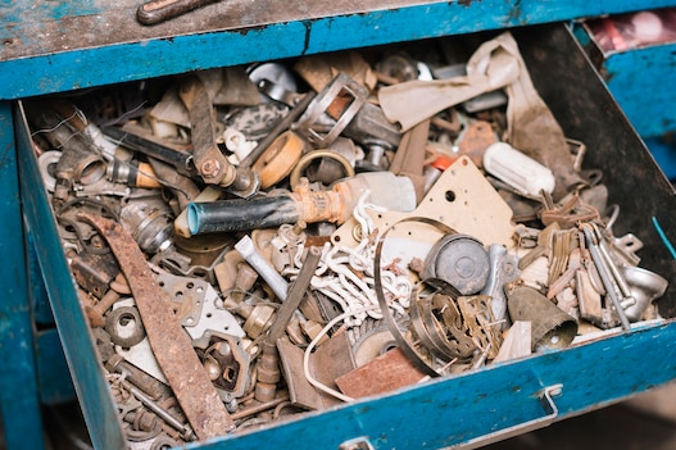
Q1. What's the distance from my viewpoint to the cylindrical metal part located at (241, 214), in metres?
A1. It's about 1.023 metres away.

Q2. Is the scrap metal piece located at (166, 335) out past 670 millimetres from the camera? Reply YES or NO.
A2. YES

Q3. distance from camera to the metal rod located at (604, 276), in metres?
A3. Close to 1.056 metres.

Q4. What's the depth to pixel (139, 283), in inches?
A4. 39.6 inches from the camera.

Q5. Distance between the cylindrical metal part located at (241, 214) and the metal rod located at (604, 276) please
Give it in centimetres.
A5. 28.4 centimetres

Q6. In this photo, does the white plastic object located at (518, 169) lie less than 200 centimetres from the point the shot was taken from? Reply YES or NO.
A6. YES

